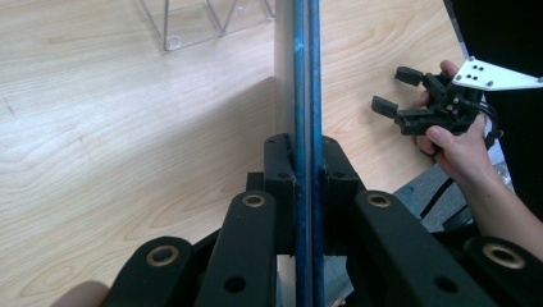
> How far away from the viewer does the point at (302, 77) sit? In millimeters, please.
90 mm
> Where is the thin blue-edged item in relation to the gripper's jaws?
It is held between the two black jaws.
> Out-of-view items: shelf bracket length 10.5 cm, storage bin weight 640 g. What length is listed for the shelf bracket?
10.5 cm
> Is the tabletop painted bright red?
No, it's light wood-coloured.
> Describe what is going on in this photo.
Black gripper jaws hold something thin with blue edges upright over a light wood-look table. A clear plastic item stands at the top of the table, and on the right a hand holds another black gripper-like device with a pale metal plate.
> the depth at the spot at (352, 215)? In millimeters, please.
77 mm
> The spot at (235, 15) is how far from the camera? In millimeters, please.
373 mm
